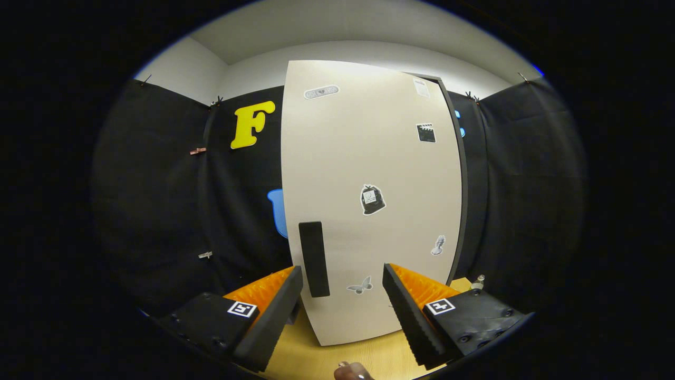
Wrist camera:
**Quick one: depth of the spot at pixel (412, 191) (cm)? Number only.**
28.6

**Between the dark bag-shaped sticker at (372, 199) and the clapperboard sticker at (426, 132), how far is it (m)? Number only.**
0.190

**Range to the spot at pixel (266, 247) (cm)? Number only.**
86.9

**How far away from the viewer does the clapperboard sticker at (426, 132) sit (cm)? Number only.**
28.8

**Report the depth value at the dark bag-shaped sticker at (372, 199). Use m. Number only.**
0.270

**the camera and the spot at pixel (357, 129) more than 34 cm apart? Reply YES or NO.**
NO

